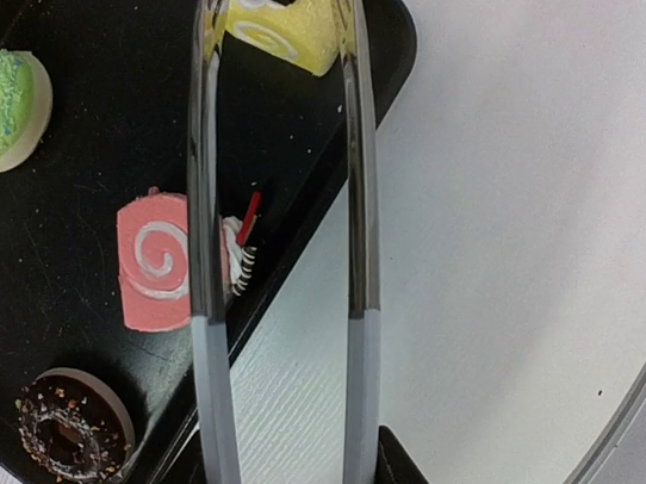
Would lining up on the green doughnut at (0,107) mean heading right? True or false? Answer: false
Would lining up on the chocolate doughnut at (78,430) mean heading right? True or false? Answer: false
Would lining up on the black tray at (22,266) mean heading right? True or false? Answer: false
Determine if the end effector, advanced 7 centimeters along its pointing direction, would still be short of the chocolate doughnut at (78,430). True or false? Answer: false
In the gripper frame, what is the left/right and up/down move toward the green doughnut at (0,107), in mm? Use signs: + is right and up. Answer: [-147, 76]
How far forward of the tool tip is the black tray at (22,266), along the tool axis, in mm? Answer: 113
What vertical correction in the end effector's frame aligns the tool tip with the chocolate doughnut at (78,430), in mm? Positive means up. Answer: -75
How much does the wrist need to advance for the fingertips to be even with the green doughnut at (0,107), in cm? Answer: 11.7
